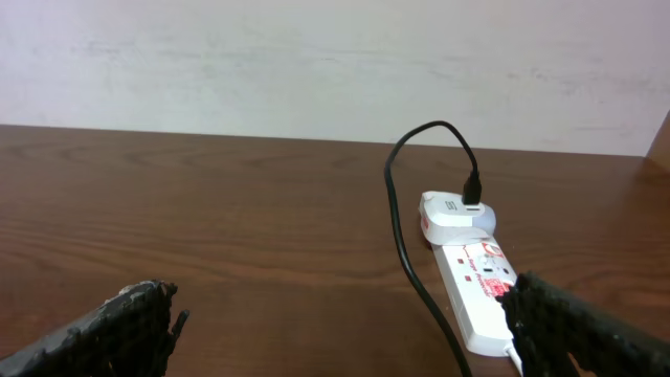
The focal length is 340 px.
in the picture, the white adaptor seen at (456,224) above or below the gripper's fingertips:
above
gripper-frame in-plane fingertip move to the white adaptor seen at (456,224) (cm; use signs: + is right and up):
(+12.1, -10.0)
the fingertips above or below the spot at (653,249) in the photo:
below
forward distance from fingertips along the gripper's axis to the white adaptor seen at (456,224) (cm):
21.5
